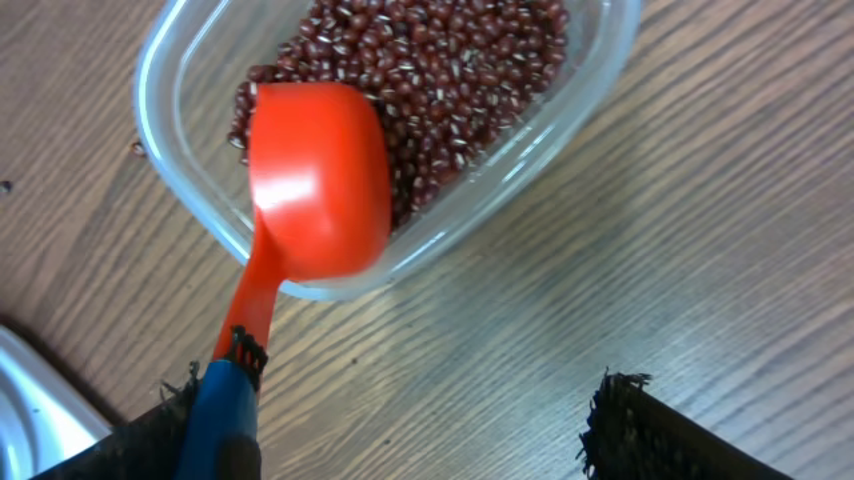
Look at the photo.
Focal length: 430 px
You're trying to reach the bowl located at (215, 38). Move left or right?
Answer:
Left, judging by the image.
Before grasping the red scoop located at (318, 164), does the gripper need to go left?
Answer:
Yep
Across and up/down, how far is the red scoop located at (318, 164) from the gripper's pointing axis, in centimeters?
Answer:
Go 3 centimeters to the left and 4 centimeters up.
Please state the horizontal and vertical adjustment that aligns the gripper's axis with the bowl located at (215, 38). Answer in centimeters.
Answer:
The alignment correction needed for the bowl located at (215, 38) in the gripper frame is 7 centimeters to the left and 7 centimeters up.
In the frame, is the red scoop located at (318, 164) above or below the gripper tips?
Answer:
In the frame, the red scoop located at (318, 164) is above the gripper tips.
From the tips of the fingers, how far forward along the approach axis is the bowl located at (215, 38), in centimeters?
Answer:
Estimated 9 centimeters.
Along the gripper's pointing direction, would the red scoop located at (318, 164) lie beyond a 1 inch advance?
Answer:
Yep
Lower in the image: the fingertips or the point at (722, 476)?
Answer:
In the image, the point at (722, 476) appears lower than the fingertips.
